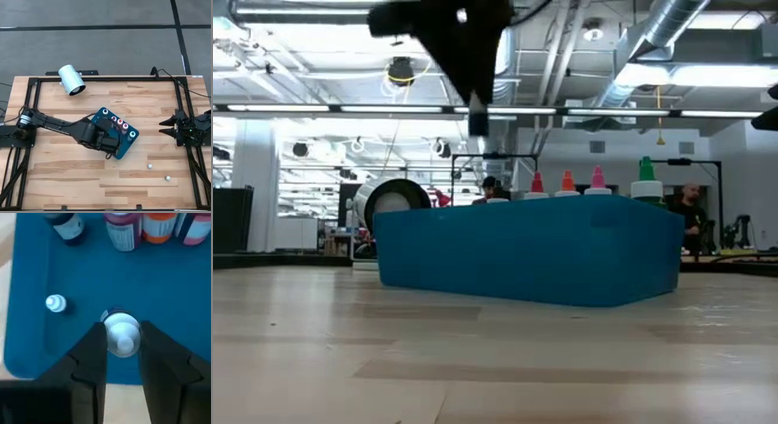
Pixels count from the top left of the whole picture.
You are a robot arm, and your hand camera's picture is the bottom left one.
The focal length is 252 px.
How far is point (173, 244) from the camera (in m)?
0.282
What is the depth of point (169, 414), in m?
0.067
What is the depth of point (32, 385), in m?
0.035
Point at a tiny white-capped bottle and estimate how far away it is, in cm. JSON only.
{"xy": [55, 304], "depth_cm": 24.7}
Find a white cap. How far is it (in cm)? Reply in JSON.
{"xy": [121, 347], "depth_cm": 9.4}
